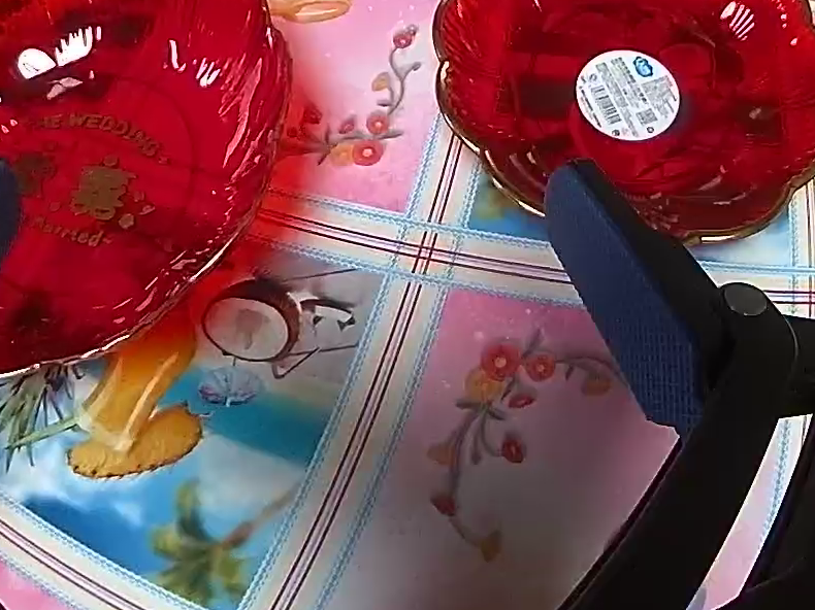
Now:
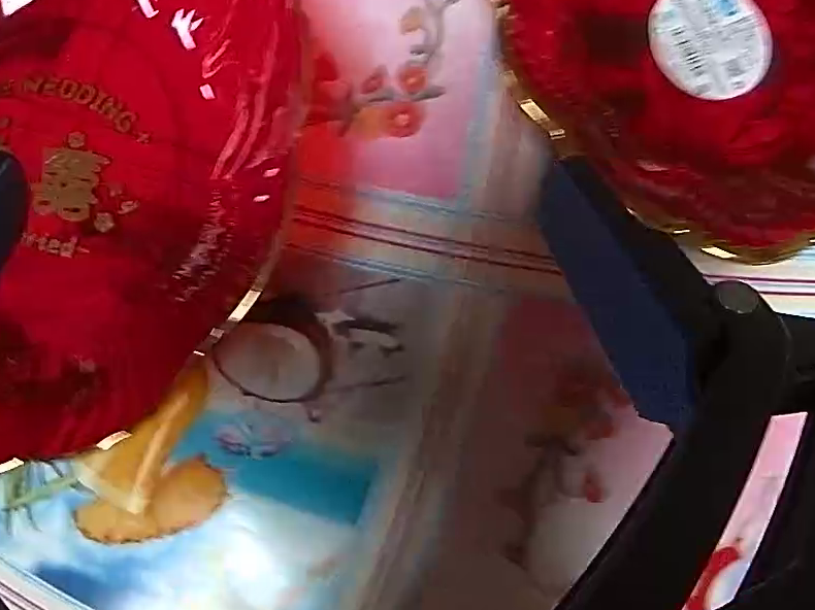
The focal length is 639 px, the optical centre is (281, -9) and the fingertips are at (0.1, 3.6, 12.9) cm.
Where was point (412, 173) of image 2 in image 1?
[372, 191]
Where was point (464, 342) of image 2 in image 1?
[405, 320]
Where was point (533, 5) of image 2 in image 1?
[476, 68]
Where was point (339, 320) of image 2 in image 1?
[306, 299]
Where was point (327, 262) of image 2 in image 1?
[300, 254]
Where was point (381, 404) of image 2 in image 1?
[334, 366]
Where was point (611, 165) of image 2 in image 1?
[535, 187]
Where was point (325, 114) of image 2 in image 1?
[307, 148]
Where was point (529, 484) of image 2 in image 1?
[457, 442]
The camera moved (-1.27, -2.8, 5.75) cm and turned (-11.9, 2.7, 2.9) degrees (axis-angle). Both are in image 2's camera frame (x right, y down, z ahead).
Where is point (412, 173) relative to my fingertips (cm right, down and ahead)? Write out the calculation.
Match in image 1: (372, 191)
Lens distortion: small
Without the rotation = (372, 191) rotated by (11.9, -2.7, -2.9) degrees = (345, 48)
Shift in y = 48 - 173 = -125 px
Pixels from centre = 48 - (-9) = 57 px
Depth = (focal length · move down - pixels from centre · move ahead) / shift = (639 · (-2.8) - 57 · 5.75) / (-125) = (-1789.2 - 327.75) / (-125) = -2116.95 / (-125) = 16.9 cm
Right of the camera ≈ 3.6 cm
Down from the camera ≈ 5.1 cm
Offset = (right, down, depth) - fingertips = (3.6, 5.1, 16.9) - (0.1, 3.6, 12.9) = (3.5, 1.5, 4.0) cm
Between the fingers? no
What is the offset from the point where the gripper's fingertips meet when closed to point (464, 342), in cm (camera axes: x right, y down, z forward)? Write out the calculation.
Match in image 1: (405, 320)
Lens distortion: significant, but it mostly cancels in the depth
Without the rotation = (405, 320) rotated by (11.9, -2.7, -2.9) degrees = (378, 159)
Shift in y = 159 - 342 = -183 px
Pixels from centre = 159 - (-9) = 168 px
Depth = (focal length · move down - pixels from centre · move ahead) / shift = (639 · (-2.8) - 168 · 5.75) / (-183) = (-1789.2 - 966) / (-183) = -2755.2 / (-183) = 15.1 cm
Right of the camera ≈ 5.1 cm
Down from the camera ≈ 9.7 cm
Offset = (right, down, depth) - fingertips = (5.1, 9.7, 15.1) - (0.1, 3.6, 12.9) = (5.0, 6.1, 2.2) cm
Between the fingers? no
